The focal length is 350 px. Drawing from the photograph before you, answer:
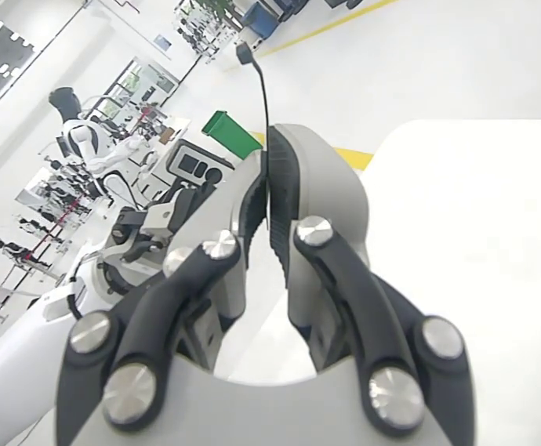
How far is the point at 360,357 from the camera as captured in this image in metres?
0.069

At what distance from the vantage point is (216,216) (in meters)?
0.100

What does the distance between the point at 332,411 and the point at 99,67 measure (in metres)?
7.301

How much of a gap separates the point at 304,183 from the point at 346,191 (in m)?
0.012

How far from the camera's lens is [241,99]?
3.990 metres

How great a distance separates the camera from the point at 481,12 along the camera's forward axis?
5.339 ft

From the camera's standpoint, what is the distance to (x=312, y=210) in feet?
0.327

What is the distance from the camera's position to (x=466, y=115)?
1418 millimetres

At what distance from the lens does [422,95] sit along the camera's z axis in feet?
5.525

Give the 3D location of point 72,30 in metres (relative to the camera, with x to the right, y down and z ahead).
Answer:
(-3.595, -3.483, 5.649)

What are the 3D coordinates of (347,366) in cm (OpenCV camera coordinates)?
(1.4, 2.4, 6.9)

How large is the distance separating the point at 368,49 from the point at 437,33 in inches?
23.92

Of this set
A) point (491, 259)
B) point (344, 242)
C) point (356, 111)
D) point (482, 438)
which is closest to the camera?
point (344, 242)

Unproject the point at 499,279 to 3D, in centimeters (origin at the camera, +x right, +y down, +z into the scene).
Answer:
(21.8, 4.8, 35.5)

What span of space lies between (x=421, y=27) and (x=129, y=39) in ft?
19.113

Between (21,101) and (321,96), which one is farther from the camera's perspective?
(21,101)

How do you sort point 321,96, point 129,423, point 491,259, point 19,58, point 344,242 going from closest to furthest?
point 129,423 → point 344,242 → point 491,259 → point 321,96 → point 19,58

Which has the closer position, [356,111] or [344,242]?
[344,242]

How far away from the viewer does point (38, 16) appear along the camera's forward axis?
5.507m

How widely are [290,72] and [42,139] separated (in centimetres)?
486.3

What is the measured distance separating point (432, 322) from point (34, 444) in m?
3.870

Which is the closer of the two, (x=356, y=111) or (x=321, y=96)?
(x=356, y=111)

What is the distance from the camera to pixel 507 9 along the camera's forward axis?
1.507 metres
